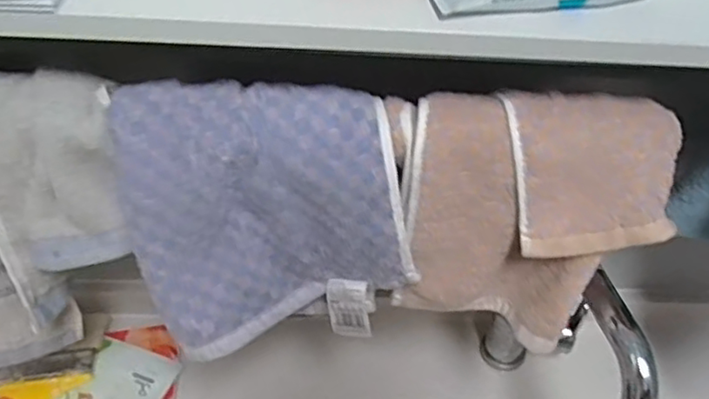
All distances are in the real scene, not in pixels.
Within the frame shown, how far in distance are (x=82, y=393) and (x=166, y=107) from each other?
1.190 feet

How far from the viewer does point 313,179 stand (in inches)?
15.52

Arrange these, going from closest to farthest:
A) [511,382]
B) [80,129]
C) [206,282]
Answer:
[80,129] < [206,282] < [511,382]

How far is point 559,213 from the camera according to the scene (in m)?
0.397

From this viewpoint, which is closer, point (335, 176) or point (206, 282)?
point (335, 176)

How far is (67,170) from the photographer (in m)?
0.390

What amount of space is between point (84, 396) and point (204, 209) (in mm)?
324

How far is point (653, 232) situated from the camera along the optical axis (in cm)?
37.5

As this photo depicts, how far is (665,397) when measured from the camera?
0.676 meters

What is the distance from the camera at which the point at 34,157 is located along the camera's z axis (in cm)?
39.0

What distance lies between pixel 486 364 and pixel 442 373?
0.048m

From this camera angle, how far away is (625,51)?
0.348 m

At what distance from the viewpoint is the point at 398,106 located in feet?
1.297

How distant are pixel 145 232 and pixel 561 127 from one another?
26.7 centimetres

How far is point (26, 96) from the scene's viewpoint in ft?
1.297

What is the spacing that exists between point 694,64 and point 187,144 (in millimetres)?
303

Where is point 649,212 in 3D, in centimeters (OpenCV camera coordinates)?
(18.1, 0.8, 37.2)

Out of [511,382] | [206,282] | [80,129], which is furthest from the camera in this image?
[511,382]

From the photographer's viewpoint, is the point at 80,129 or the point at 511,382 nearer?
the point at 80,129

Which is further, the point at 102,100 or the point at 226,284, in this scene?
the point at 226,284

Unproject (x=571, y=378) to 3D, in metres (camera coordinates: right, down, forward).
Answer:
(0.217, 0.178, 0.606)

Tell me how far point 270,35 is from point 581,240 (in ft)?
0.747

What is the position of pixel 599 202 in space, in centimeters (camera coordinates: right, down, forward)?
(15.4, 0.2, 38.3)
